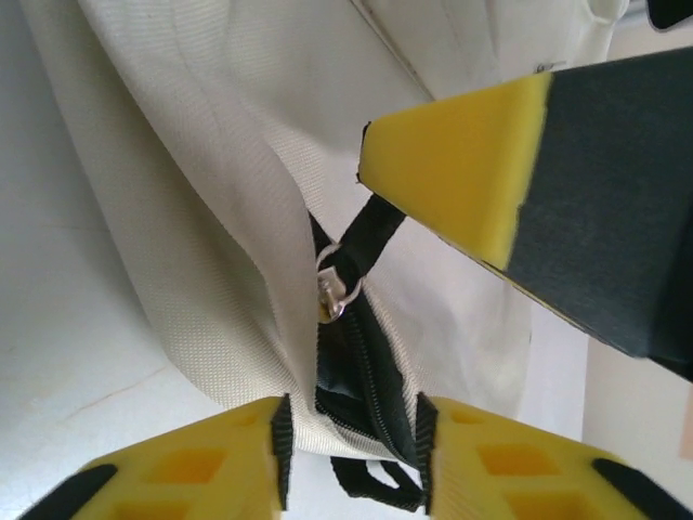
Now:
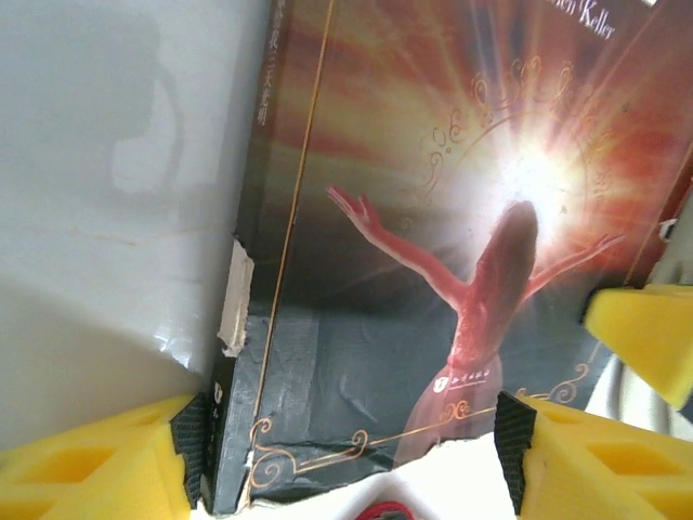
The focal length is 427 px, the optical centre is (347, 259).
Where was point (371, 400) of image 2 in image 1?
out of view
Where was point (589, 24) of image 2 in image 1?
out of view
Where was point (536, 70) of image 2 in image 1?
out of view
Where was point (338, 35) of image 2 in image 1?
out of view
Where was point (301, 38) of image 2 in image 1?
out of view
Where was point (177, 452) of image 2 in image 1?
on the gripper
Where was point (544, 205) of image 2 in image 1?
out of view
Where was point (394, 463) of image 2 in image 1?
out of view
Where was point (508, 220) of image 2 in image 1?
out of view
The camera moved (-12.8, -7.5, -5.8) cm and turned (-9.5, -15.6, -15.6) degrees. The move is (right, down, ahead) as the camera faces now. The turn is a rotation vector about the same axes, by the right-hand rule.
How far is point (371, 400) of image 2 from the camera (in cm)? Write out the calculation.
Match in image 1: out of view, so can't triangulate
Depth ≈ 10.0 cm
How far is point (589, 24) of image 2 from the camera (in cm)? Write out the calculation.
Match in image 1: out of view, so can't triangulate
Depth ≈ 9.8 cm
